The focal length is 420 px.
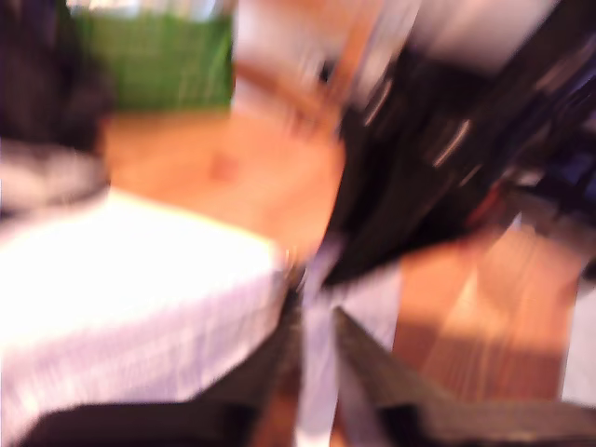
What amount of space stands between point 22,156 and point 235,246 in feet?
0.583

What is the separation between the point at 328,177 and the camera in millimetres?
479

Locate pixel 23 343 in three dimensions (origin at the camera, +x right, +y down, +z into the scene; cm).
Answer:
(-15.3, 6.2, 23.0)

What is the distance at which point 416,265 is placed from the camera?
0.378 metres

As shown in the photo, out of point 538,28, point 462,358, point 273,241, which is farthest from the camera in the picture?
point 273,241

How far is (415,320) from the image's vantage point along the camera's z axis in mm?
319

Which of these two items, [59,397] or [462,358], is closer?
[59,397]

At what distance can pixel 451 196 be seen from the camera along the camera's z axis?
170 mm

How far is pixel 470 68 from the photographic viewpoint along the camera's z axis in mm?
169

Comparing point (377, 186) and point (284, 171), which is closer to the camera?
point (377, 186)

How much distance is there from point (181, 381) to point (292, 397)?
0.143 m

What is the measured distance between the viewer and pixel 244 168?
0.454 meters

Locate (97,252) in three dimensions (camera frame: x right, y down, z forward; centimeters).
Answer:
(-14.6, 1.7, 29.9)

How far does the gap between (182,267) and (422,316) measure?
7.26 inches

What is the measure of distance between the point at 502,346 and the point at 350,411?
0.846 ft

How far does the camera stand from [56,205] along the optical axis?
1.069 feet

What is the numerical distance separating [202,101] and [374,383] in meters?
0.476

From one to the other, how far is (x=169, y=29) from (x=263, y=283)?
0.958 ft

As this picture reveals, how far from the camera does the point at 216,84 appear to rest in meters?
0.502

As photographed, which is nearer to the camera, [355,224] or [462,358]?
[355,224]

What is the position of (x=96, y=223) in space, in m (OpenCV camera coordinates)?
(-0.160, -0.004, 0.326)

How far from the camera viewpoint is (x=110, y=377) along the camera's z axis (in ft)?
0.731

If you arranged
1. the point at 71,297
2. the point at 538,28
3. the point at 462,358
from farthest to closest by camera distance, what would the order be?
the point at 462,358, the point at 71,297, the point at 538,28
